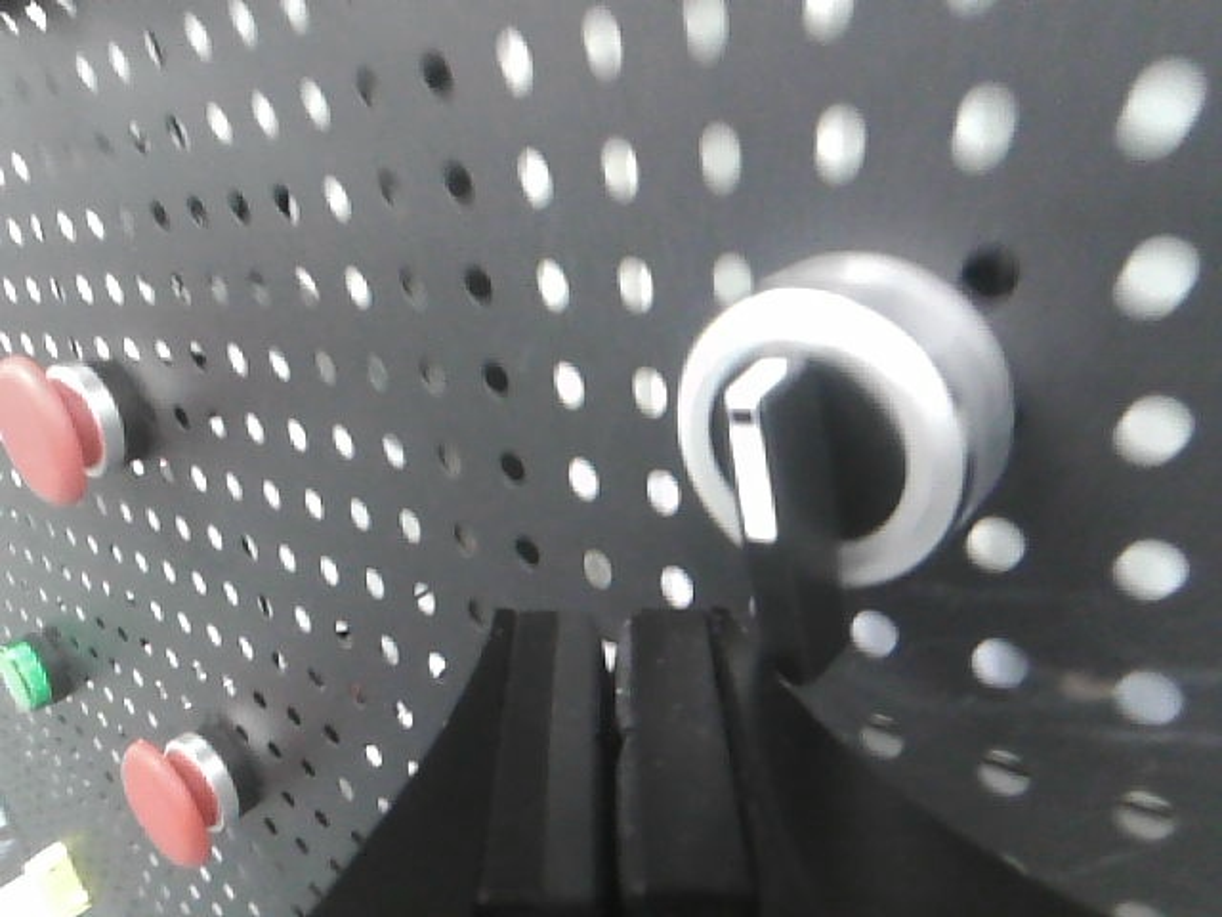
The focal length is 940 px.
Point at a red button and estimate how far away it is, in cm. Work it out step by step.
Location: (172, 801)
Opposite edges: (131, 748), (209, 852)
Size in the image = sqrt((209 - 131)**2 + (852 - 748)**2) = 130 px
Real size ~ 3.7 cm
Distance = focal length * real size / size in the image = 940 * 3.7 / 130 = 26.8 cm
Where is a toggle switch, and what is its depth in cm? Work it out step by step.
Location: (73, 419)
Opposite edges: (77, 363), (77, 501)
Size in the image = 501 - 363 = 138 px
Real size ~ 3.6 cm
Distance = focal length * real size / size in the image = 940 * 3.6 / 138 = 24.5 cm
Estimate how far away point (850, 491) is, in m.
0.116
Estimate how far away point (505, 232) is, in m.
0.155
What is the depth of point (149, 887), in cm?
39.3
